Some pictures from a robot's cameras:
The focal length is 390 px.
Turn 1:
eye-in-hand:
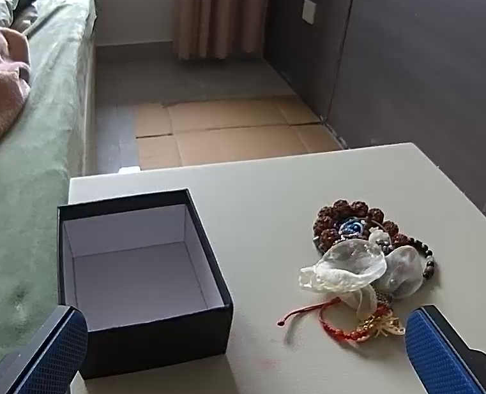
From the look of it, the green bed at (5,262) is 12 inches from the camera.
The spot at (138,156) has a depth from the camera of 48 inches.
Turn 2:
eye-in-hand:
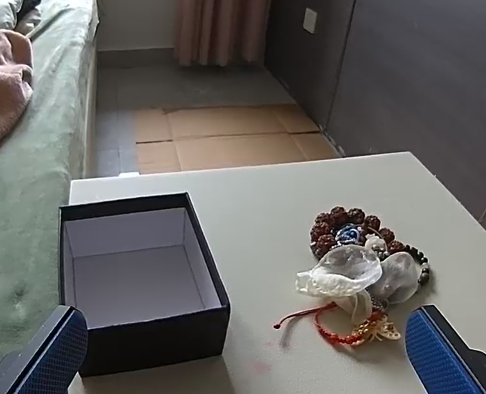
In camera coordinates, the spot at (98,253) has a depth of 13 inches.
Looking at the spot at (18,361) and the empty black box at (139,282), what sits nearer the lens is the spot at (18,361).
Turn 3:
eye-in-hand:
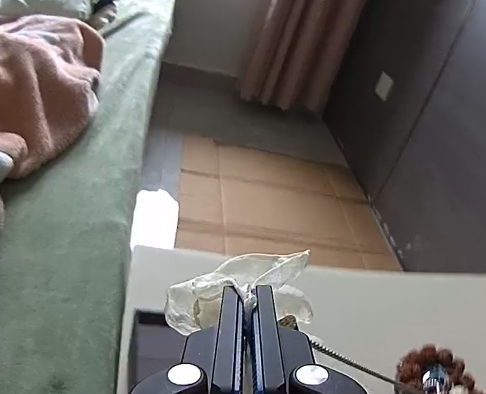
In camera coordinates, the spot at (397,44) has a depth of 52 inches.
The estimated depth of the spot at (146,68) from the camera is 28 inches.
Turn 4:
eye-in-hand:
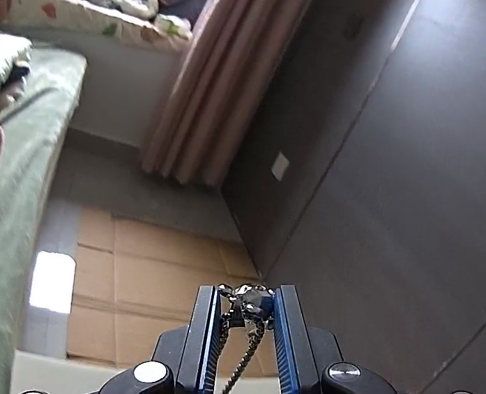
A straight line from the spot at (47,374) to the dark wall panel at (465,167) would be 35 inches long.
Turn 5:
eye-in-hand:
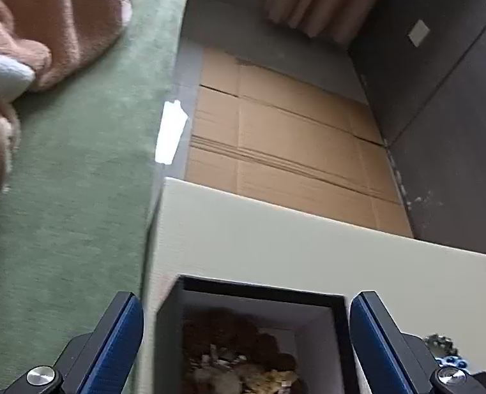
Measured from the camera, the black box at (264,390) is 8 inches away.
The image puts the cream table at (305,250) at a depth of 13 inches.
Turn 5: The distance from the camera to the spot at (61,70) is 12 inches.
